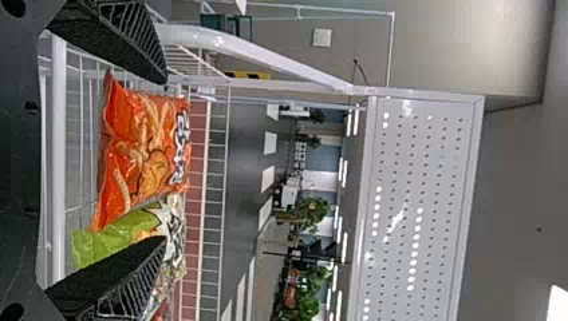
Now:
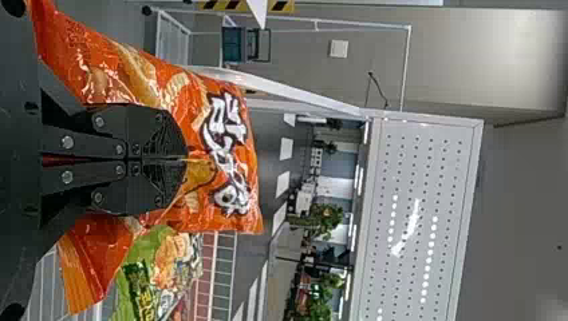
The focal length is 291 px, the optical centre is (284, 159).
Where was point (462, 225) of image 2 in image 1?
[464, 208]
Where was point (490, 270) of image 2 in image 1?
[474, 255]
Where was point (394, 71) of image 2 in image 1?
[378, 60]
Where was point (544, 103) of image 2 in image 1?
[522, 88]
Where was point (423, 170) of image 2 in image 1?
[423, 151]
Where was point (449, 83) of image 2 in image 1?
[432, 71]
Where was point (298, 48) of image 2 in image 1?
[280, 38]
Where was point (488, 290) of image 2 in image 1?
[472, 275]
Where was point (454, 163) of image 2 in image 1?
[455, 143]
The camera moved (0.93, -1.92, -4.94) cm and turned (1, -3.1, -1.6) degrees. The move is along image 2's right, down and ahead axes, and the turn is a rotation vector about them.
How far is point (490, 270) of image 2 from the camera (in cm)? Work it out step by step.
Same point in image 1: (474, 255)
Lens distortion: small
With the camera's turn undone = (474, 255) rotated by (-1, 3.1, 1.6) degrees = (496, 270)
Parallax in x = 496 - 490 = 6 px, too small to triangulate
Depth by eye ≈ 255.2 cm
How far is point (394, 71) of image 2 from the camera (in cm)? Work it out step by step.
Same point in image 1: (378, 60)
Lens distortion: small
With the camera's turn undone = (378, 60) rotated by (-1, 3.1, 1.6) degrees = (398, 67)
Parallax in x = 398 - 394 = 4 px, too small to triangulate
Depth by eye ≈ 212.7 cm
